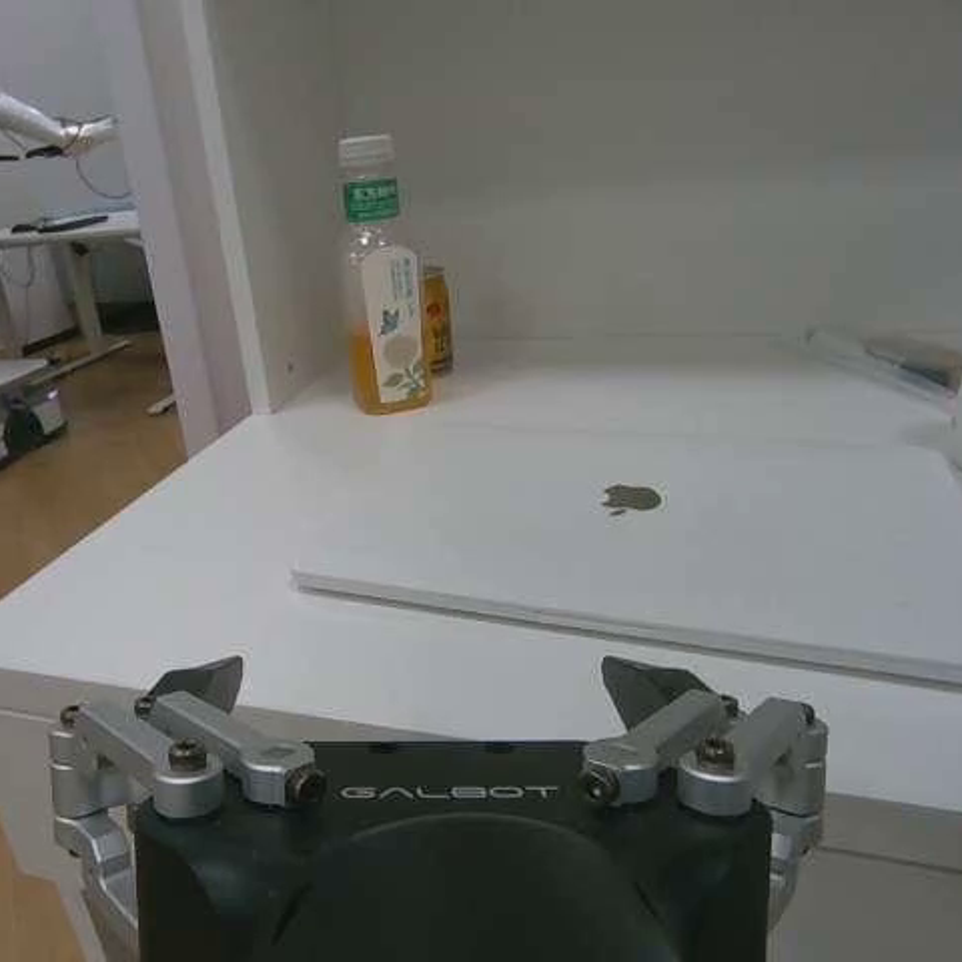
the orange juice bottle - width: 5.7 centimetres.
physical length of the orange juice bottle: 20.0 centimetres.
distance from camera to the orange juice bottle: 58.1 centimetres.
